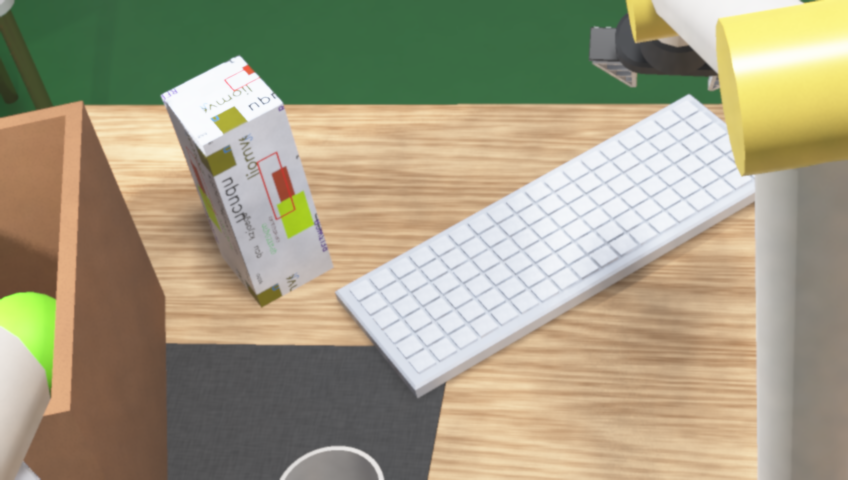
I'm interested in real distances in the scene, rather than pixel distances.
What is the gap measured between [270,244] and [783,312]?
757 mm

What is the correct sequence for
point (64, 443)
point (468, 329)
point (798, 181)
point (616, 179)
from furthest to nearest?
point (616, 179), point (468, 329), point (64, 443), point (798, 181)

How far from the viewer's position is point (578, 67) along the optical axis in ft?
9.439

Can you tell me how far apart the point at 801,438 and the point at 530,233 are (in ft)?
2.196

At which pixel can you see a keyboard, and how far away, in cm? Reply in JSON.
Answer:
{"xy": [549, 245], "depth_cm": 133.5}

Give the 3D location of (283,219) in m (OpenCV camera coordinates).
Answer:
(-0.112, -0.016, 1.324)

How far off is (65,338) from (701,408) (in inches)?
18.31

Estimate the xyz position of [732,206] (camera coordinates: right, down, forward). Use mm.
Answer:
(249, -27, 1338)

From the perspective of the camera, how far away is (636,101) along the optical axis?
2791 millimetres

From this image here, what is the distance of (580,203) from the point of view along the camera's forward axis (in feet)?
4.466

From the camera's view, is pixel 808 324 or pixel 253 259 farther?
pixel 253 259

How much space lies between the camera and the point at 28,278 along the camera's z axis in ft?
4.406

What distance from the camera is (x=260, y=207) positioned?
4.277ft

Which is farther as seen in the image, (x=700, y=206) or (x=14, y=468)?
(x=700, y=206)

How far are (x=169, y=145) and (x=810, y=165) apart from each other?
1053 mm

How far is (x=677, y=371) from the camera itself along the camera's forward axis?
49.17 inches

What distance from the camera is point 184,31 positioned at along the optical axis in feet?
10.316

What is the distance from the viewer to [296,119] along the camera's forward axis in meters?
1.527
